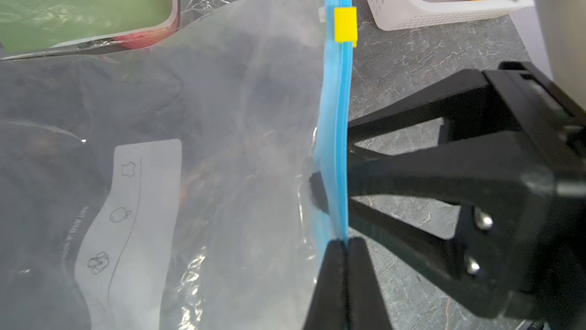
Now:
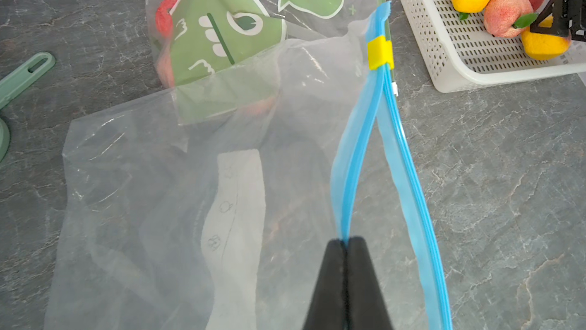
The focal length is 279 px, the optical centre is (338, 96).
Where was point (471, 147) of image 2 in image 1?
[413, 89]
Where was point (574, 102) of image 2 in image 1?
[506, 44]
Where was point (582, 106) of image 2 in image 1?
[513, 48]
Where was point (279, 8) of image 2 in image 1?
out of view
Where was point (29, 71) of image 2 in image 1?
out of view
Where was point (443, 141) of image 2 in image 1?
[384, 83]
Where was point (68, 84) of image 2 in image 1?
out of view
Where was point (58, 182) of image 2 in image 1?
out of view
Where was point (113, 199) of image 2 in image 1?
out of view
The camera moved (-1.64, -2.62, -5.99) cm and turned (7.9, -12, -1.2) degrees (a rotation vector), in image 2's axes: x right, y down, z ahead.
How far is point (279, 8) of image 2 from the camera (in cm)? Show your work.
Same point in image 1: out of view, so can't triangulate
Estimated depth ≈ 35.6 cm
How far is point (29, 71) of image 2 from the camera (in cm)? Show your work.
Same point in image 1: out of view, so can't triangulate
Estimated depth ≈ 34.0 cm
